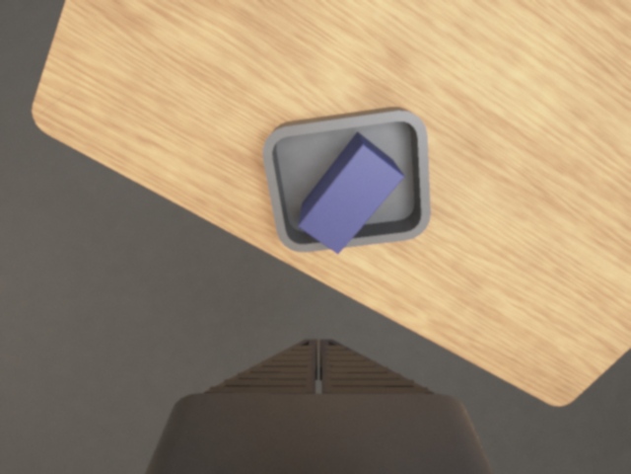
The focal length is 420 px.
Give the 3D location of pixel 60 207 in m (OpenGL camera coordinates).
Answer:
(-0.234, 0.027, -0.388)

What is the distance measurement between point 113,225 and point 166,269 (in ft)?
0.203

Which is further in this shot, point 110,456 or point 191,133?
point 110,456

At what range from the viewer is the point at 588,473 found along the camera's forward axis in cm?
50.0

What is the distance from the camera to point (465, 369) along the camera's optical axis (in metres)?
0.447

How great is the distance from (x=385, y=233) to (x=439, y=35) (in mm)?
160

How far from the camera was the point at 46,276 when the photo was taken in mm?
416

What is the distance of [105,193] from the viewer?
0.381 metres

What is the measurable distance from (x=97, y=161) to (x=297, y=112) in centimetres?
18.1

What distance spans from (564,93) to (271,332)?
33.8cm

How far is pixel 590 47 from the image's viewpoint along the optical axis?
328mm

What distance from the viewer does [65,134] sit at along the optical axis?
0.362 meters

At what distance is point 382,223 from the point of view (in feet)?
1.245

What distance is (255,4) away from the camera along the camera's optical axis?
32.2cm

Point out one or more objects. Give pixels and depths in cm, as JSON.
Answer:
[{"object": "box", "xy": [349, 194], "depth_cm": 31.1}, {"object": "tray", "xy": [318, 153], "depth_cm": 36.0}]

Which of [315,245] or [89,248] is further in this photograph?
[89,248]

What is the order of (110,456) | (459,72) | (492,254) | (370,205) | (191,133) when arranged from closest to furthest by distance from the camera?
1. (370,205)
2. (459,72)
3. (191,133)
4. (492,254)
5. (110,456)

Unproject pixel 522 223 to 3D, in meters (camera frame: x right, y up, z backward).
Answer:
(0.187, 0.012, -0.384)
